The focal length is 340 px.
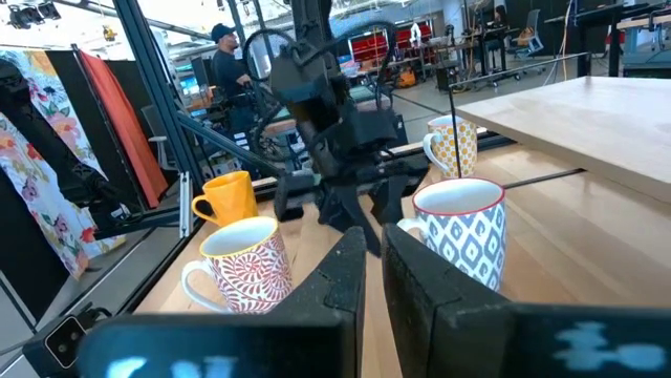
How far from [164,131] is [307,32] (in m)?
0.462

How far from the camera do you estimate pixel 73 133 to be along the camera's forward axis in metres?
3.070

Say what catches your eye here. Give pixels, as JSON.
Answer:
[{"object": "person", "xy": [226, 63]}]

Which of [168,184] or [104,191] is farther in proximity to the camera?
[168,184]

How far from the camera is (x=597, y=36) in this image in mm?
3626

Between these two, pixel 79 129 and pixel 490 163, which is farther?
pixel 79 129

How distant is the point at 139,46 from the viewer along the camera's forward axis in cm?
67.0

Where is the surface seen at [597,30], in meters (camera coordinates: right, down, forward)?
(2.767, -1.674, 3.602)

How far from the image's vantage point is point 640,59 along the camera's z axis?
10.569 feet

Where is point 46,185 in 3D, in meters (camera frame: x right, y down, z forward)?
(-2.281, -0.028, 2.670)

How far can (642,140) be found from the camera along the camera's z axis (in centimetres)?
23.7

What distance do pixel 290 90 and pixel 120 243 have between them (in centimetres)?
365.4

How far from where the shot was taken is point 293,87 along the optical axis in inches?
13.36

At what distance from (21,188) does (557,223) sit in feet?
10.576

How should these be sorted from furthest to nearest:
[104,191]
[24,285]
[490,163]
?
[24,285] > [104,191] > [490,163]

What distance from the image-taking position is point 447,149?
588mm

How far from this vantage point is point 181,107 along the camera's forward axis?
0.725m

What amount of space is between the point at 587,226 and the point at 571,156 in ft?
0.667
